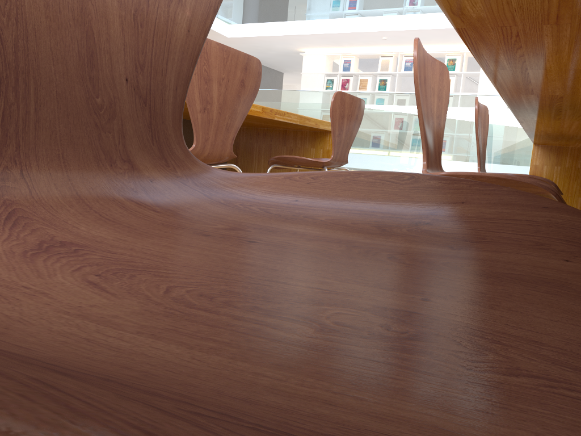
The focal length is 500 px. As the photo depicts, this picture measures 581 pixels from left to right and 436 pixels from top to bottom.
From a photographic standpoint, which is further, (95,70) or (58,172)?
(95,70)

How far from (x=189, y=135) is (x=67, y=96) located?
8.75 ft

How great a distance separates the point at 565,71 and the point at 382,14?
7.54 metres

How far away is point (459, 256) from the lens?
239 mm

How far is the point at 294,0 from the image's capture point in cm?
827

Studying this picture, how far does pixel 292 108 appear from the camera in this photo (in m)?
3.10

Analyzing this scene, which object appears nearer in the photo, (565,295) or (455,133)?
(565,295)

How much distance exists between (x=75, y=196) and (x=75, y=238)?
6cm

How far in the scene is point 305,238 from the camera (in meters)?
0.27

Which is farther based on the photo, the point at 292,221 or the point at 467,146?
the point at 467,146

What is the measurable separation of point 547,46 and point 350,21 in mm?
7720

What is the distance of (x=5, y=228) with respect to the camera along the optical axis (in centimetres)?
20

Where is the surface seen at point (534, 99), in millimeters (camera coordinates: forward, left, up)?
(1003, -486, 237)

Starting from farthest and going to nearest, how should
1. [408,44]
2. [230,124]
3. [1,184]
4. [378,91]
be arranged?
1. [378,91]
2. [408,44]
3. [230,124]
4. [1,184]

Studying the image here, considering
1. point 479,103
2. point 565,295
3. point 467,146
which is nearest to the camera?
point 565,295

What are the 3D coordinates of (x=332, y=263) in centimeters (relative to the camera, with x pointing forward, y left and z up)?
(21, -2, -2)

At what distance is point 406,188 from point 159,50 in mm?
198

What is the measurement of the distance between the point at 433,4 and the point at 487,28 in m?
7.56

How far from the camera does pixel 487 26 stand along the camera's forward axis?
52cm

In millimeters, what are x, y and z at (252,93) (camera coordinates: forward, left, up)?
(1557, 117, 385)

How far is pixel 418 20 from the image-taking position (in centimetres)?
727

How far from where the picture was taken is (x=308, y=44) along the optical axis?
884cm

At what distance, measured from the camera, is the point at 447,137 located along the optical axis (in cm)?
276
